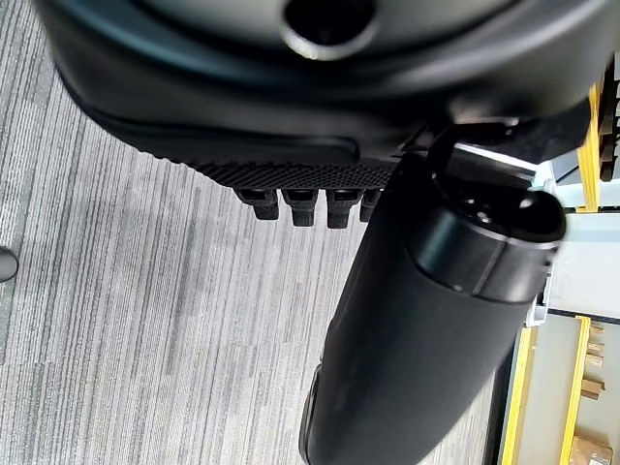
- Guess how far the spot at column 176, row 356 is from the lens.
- 64.1 cm
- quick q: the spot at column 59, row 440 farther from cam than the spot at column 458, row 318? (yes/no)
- Yes
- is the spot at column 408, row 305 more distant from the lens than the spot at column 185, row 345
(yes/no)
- No
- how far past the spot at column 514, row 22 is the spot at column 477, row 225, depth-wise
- 2.0 cm
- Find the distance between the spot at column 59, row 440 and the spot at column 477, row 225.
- 75.3 cm
